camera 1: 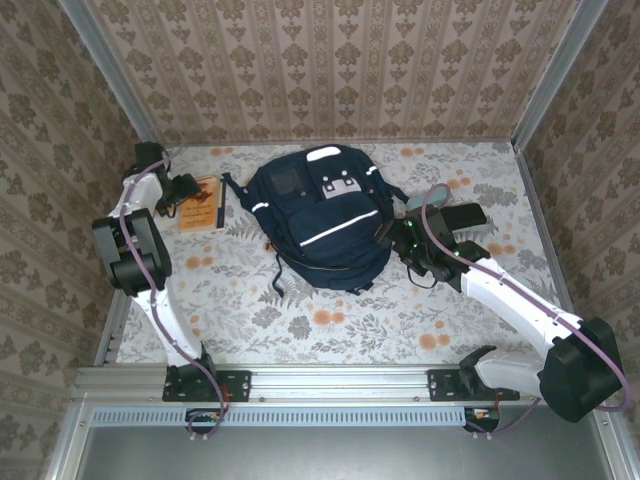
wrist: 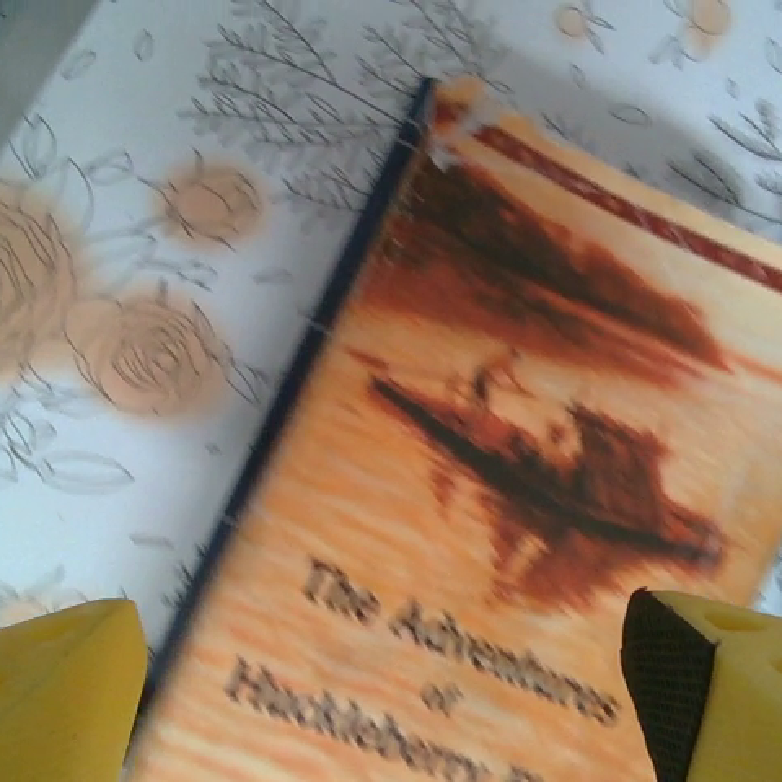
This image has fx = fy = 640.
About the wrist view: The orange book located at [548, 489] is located 5.5 cm from the end effector's fingertips.
